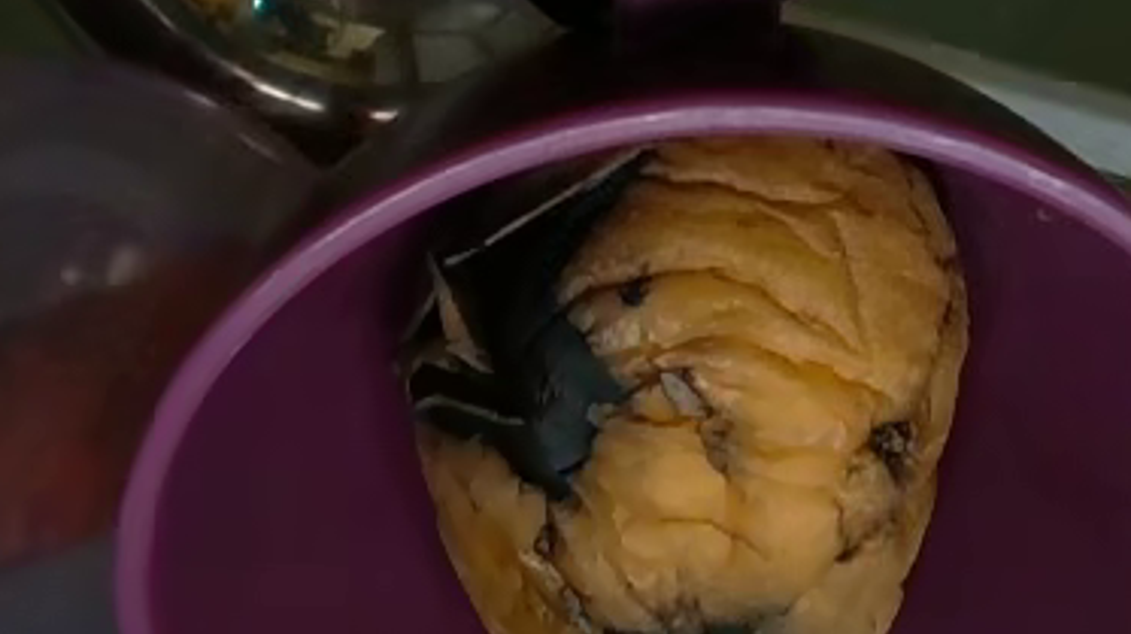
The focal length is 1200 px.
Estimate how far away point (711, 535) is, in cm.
10.3
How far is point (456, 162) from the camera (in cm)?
7.5
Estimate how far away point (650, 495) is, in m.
0.103
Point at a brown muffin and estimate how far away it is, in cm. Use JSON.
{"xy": [686, 350], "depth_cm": 10.0}
